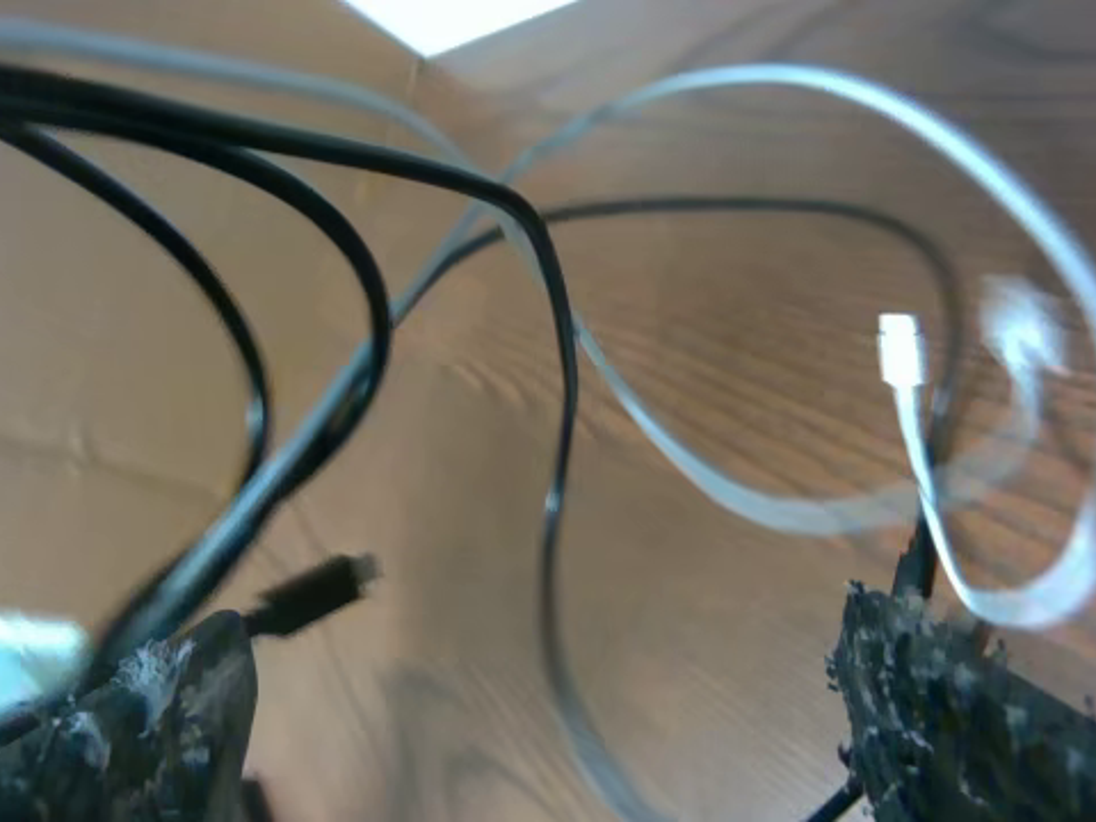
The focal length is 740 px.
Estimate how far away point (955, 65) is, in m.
0.338
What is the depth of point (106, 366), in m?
0.834
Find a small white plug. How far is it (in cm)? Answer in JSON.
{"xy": [900, 341], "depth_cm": 31.5}
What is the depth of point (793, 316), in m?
0.362
